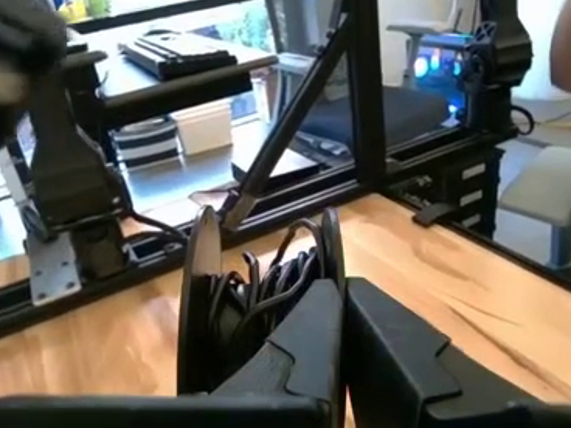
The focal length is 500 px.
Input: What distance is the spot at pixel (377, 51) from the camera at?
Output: 59.9 cm.
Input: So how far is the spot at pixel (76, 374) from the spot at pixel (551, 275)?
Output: 44.7 cm.
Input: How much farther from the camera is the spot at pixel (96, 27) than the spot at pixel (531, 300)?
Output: 241.2 cm.
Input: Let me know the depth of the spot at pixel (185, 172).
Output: 290.2 cm.
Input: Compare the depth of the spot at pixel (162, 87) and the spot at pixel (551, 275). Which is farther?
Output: The spot at pixel (162, 87).
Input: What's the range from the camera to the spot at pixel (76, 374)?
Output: 44.6 cm.
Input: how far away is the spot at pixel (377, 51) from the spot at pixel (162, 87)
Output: 45.4 cm.
